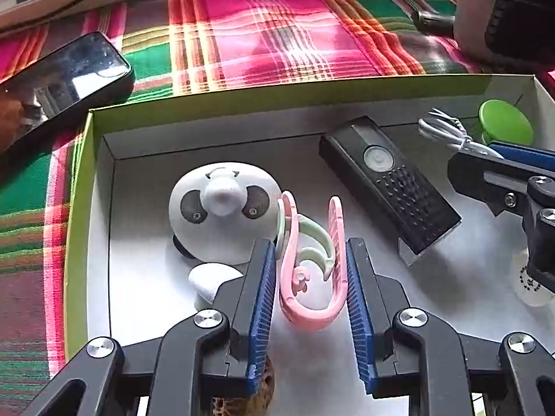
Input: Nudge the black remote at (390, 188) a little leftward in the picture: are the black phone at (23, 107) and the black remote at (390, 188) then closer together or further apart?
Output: Closer together
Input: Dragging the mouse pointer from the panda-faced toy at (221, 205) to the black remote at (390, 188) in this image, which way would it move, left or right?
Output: Right
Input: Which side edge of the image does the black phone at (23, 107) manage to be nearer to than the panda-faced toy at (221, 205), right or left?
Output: Left
